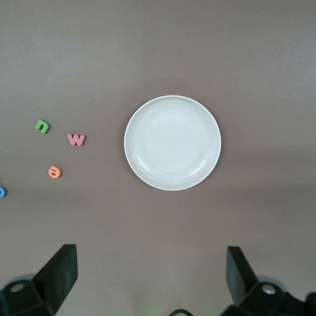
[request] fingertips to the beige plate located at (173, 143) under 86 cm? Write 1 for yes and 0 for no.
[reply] 1
